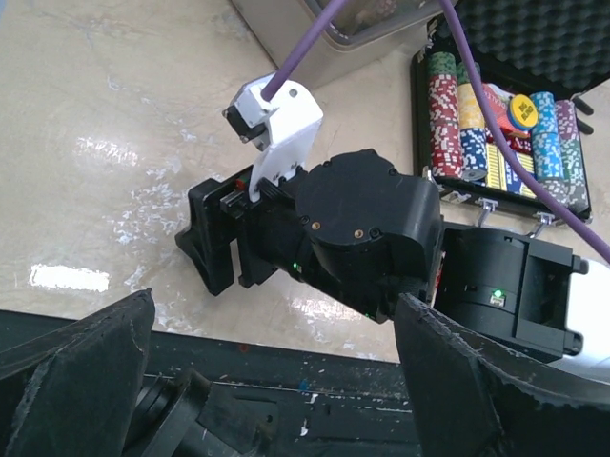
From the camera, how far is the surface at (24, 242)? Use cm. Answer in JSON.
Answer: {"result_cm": 34.1}
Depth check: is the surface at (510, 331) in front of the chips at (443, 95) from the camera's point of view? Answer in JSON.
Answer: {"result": true}
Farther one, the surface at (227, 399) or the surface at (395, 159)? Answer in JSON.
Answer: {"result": "surface at (395, 159)"}
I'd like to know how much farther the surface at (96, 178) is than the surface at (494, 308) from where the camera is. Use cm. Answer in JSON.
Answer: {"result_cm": 15.0}
